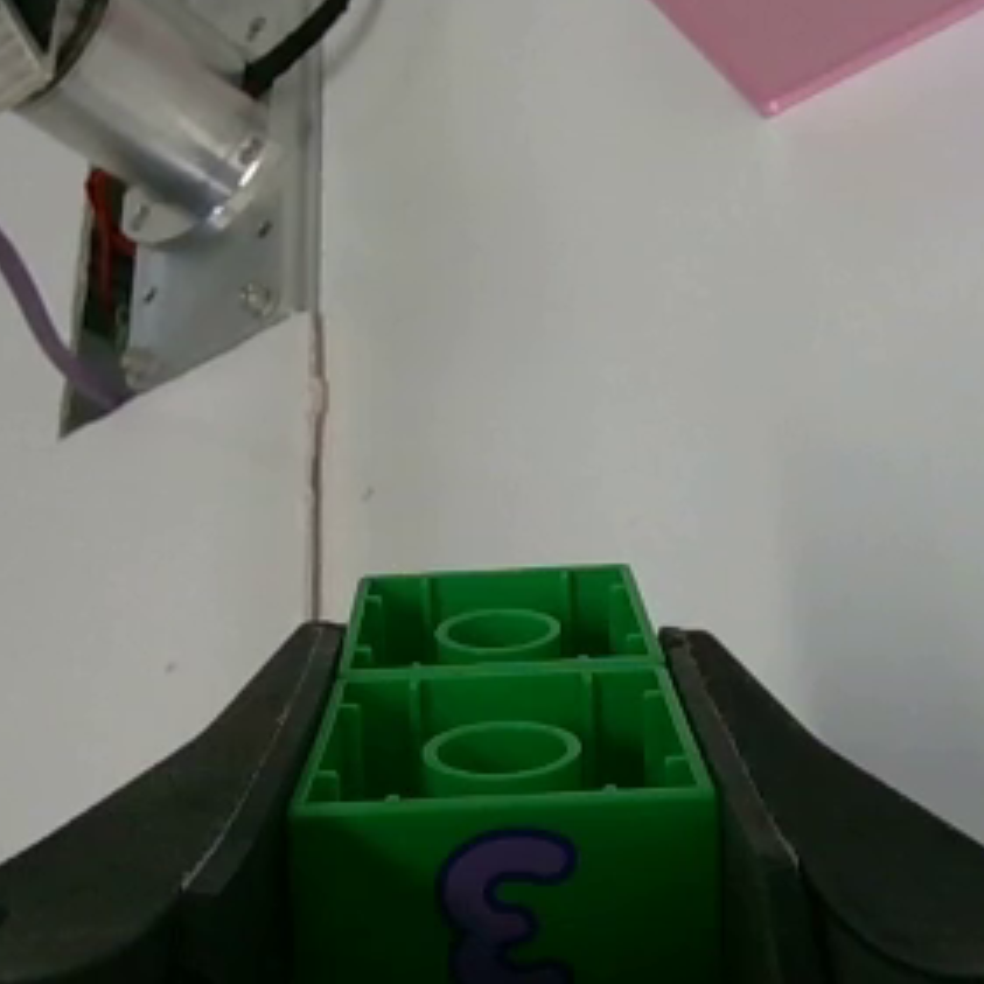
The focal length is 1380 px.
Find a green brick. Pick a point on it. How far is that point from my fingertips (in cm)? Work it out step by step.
Where the fingertips would meet: at (503, 669), depth ~ 14.9 cm
Green brick: at (509, 611), depth ~ 14.6 cm
Forward = object depth - fingertip depth = 14.6 - 14.9 = -0.3 cm
Right of the fingertips ~ 0.1 cm
Down from the fingertips ~ -0.6 cm
Total distance = sqrt(forward**2 + right**2 + down**2) = sqrt((-0.3)**2 + 0.1**2 + (-0.6)**2) = 0.7 cm
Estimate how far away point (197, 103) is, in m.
0.480
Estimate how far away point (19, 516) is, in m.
0.517
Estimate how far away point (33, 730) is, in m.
0.464
